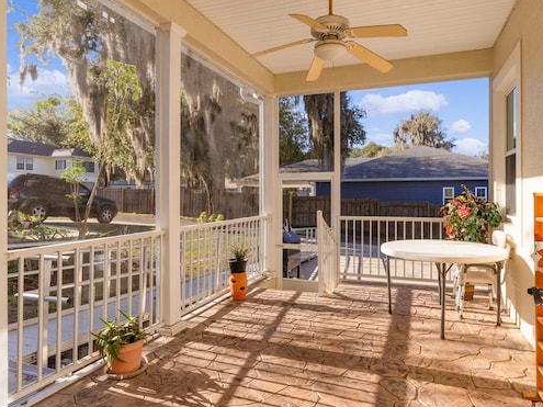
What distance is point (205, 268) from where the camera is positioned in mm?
4186

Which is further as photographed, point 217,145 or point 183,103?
point 217,145

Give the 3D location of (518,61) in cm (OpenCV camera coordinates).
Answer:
(234, -134, 321)

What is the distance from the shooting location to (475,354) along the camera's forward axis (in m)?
2.72

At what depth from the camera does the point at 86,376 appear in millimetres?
2561

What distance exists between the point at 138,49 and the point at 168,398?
2779 millimetres

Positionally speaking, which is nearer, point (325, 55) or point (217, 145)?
point (325, 55)

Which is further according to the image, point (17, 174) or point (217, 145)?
point (217, 145)

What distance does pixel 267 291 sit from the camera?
15.8 ft

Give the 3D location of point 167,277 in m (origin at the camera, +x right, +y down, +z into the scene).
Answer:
(-0.96, 0.68, 3.40)

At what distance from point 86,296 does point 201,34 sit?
2733mm

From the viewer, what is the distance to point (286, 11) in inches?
144

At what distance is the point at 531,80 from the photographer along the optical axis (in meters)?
2.93

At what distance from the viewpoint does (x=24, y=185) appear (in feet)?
7.70

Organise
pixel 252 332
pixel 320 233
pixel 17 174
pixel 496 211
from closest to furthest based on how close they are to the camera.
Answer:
pixel 17 174
pixel 252 332
pixel 496 211
pixel 320 233

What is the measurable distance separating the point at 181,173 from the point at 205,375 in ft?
6.41

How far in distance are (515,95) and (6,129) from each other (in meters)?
4.53

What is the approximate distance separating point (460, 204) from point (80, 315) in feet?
13.0

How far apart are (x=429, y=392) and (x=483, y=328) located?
4.77 ft

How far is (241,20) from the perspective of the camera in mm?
3892

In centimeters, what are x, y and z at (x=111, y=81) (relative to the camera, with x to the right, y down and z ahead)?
(-126, -96, 295)

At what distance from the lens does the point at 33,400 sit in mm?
2242

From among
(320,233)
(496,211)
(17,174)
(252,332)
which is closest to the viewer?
(17,174)
